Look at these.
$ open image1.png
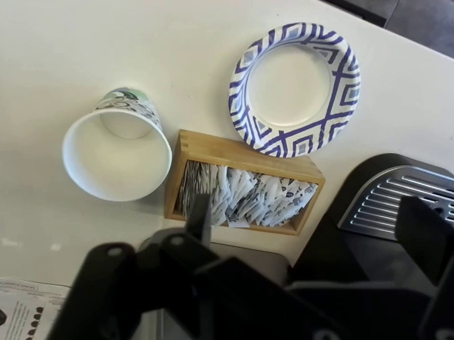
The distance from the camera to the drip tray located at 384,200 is 473 millimeters.
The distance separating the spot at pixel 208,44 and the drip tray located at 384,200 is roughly 312 millimeters.
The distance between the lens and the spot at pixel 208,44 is 376 millimeters.
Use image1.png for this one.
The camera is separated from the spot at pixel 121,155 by 382 millimeters.
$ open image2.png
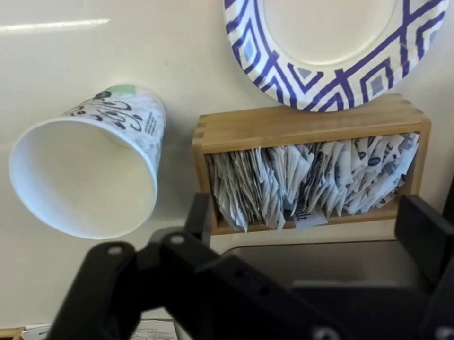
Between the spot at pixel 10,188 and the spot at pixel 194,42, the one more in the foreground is the spot at pixel 194,42.
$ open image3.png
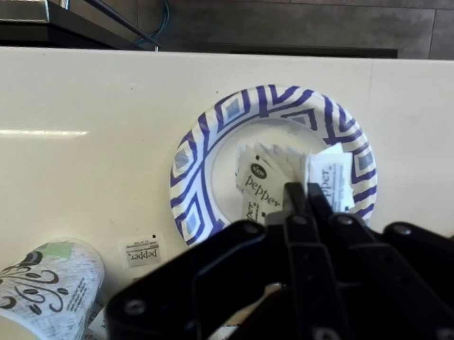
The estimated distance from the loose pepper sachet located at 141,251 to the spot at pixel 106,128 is 106 millimeters.
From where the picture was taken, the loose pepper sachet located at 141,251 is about 296 millimeters away.
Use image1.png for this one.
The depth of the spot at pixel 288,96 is 417 millimeters.
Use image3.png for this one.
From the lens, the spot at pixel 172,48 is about 1116 millimeters away.
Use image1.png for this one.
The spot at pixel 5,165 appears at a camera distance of 407 millimeters.
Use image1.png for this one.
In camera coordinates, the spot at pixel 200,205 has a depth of 142 millimeters.
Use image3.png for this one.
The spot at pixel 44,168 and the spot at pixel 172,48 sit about 923 millimeters from each other.
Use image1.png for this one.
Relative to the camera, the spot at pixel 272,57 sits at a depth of 386 millimeters.
